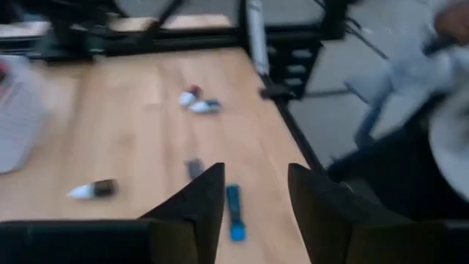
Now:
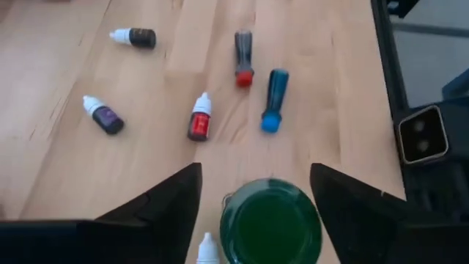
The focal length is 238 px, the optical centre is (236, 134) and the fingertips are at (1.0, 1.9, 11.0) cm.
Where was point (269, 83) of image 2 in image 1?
[227, 198]
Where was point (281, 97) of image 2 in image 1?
[238, 208]
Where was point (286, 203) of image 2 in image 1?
out of view
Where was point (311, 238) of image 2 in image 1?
out of view
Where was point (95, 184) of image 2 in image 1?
out of view
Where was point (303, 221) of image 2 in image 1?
out of view
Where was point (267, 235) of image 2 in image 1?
out of view
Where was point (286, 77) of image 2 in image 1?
[238, 189]
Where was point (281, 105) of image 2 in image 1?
[240, 214]
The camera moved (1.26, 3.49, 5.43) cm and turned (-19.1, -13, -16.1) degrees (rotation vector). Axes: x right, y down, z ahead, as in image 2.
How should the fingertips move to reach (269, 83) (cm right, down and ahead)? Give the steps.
Match in image 1: (227, 198)
Lens distortion: small
Corrected for the turn = (227, 198) rotated by (19.1, 13, 16.1) degrees = (275, 121)
Parallax in y = 121 − 83 = 38 px
Pixels from centre = 121 − 134 = -13 px
Depth = (focal length × move down − pixels from centre × move ahead) / parallax = (238 × 3.49 − (-13) × 5.43) / 38 = (830.62 − (-70.59)) / 38 = 901.21 / 38 = 23.7 cm
Right of the camera = (x − centre x) × depth / focal length = (269 − 236) × 23.7 / 238 = 3.3 cm
Down from the camera = (y − centre y) × depth / focal length = (83 − 134) × 23.7 / 238 = -5.1 cm
Offset = (right, down, depth) − fingertips = (3.3, -5.1, 23.7) − (1.0, 1.9, 11.0) = (2.3, -7.0, 12.7) cm
Between the fingers? no
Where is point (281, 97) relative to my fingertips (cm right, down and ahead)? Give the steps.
Match in image 1: (238, 208)
Lens distortion: small
Corrected for the turn = (238, 208) rotated by (19.1, 13, 16.1) degrees = (282, 133)
Parallax in y = 133 − 97 = 36 px
Pixels from centre = 133 − 134 = -1 px
Depth = (focal length × move down − pixels from centre × move ahead) / parallax = (238 × 3.49 − (-1) × 5.43) / 36 = (830.62 − (-5.43)) / 36 = 836.05 / 36 = 23.2 cm
Right of the camera = (x − centre x) × depth / focal length = (281 − 236) × 23.2 / 238 = 4.4 cm
Down from the camera = (y − centre y) × depth / focal length = (97 − 134) × 23.2 / 238 = -3.6 cm
Offset = (right, down, depth) − fingertips = (4.4, -3.6, 23.2) − (1.0, 1.9, 11.0) = (3.4, -5.5, 12.2) cm
Between the fingers? no
